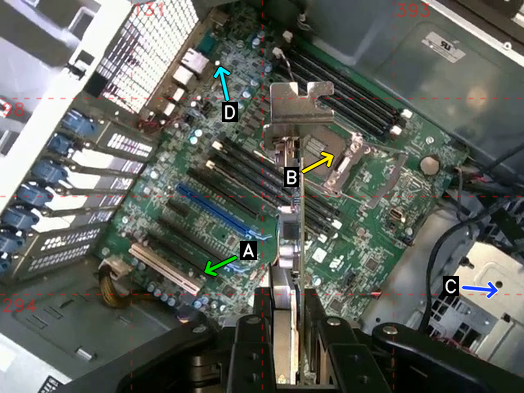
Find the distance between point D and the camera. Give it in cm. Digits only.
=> 34.4
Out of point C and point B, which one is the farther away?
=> point B
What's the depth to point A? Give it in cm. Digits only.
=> 34.7
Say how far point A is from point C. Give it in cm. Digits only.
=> 26.5
